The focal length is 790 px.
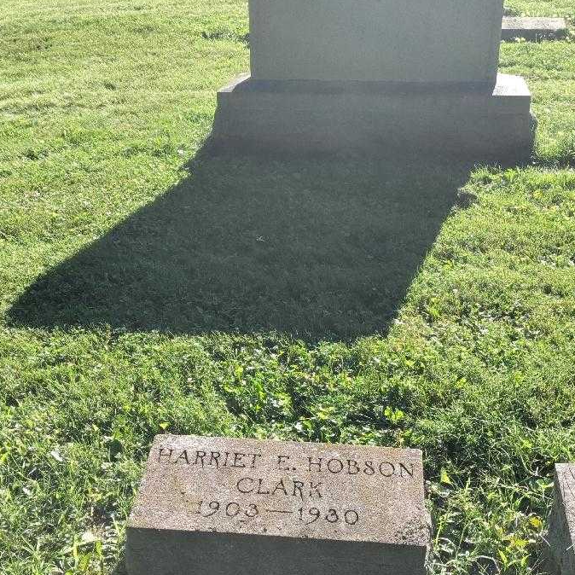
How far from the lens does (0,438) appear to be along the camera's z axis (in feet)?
11.8

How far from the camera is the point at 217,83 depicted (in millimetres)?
9902

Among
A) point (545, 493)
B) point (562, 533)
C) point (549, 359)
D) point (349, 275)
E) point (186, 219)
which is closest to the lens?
point (562, 533)

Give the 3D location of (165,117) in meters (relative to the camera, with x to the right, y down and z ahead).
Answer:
(-1.28, -1.79, 8.49)

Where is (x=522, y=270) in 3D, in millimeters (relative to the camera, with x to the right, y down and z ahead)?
(1492, -104, 5019)

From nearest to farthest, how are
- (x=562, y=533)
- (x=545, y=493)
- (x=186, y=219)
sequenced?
(x=562, y=533), (x=545, y=493), (x=186, y=219)

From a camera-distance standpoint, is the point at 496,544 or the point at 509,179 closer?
the point at 496,544

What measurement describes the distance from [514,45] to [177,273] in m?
7.52

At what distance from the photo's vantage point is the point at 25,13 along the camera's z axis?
15.0 m

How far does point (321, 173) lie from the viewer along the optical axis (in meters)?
6.69

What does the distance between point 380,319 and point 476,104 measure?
3.10m

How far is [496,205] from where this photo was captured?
5.98 m

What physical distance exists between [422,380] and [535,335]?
84cm

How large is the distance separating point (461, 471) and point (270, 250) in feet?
7.88

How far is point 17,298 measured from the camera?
193 inches

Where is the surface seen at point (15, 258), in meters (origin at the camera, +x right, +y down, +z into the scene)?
(-1.85, -0.20, 5.42)

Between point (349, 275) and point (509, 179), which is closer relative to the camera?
point (349, 275)

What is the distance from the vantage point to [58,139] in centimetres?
799

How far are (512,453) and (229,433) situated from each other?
1255 mm

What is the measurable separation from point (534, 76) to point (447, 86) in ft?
9.66

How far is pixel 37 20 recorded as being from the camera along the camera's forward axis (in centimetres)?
1410

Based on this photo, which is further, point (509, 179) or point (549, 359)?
point (509, 179)

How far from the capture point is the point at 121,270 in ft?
16.9
